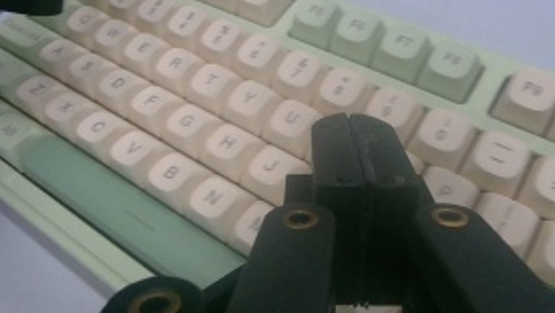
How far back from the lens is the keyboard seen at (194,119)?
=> roughly 16.1 centimeters
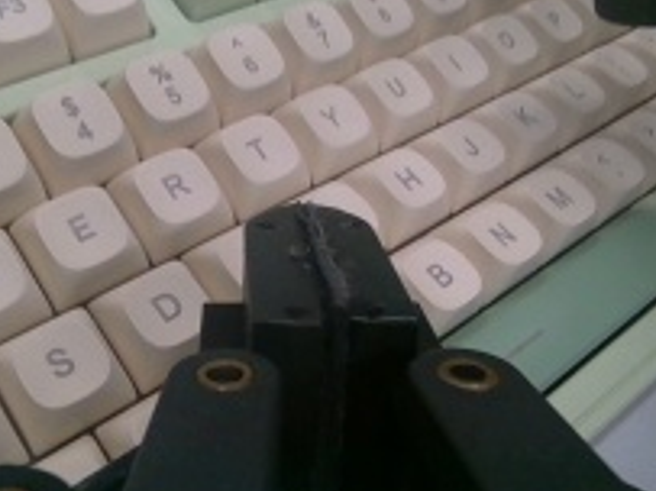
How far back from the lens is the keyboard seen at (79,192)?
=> roughly 11.5 centimeters
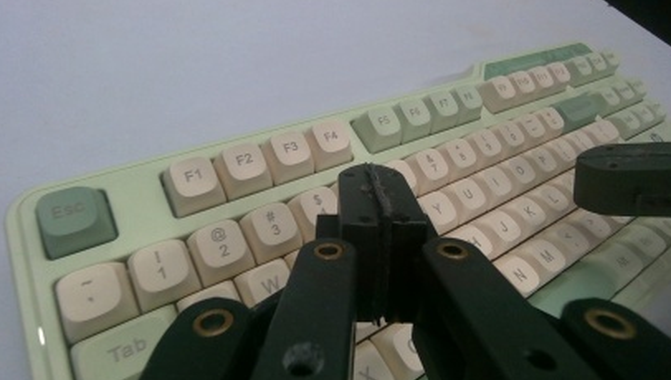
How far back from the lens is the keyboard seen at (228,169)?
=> roughly 12.8 centimeters
